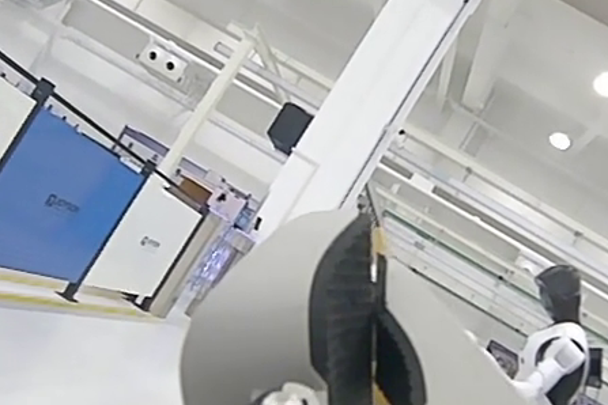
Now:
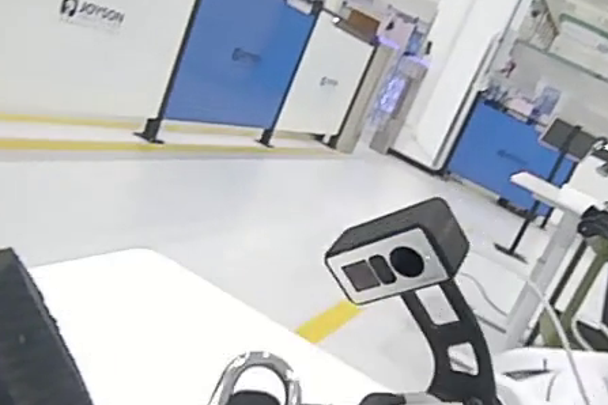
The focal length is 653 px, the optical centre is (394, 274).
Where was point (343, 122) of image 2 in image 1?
[160, 285]
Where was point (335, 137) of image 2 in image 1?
[149, 299]
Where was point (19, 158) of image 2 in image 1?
out of view
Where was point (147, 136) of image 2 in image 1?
out of view
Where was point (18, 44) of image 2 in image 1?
out of view
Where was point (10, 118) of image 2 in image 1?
out of view
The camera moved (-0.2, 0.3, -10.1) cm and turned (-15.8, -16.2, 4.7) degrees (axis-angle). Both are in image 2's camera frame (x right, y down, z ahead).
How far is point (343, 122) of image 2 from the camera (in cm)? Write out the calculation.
In image 1: (160, 285)
Lens distortion: small
Corrected for the turn = (160, 285) rotated by (15.8, 16.2, -4.7) degrees = (345, 116)
Shift in y = 116 - 122 = -6 px, too small to triangulate
Estimated depth: about 565.8 cm
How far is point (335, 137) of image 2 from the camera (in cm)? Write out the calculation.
In image 1: (149, 299)
Lens distortion: small
Corrected for the turn = (149, 299) rotated by (15.8, 16.2, -4.7) degrees = (337, 131)
Shift in y = 131 - 137 = -6 px, too small to triangulate
Estimated depth: about 568.0 cm
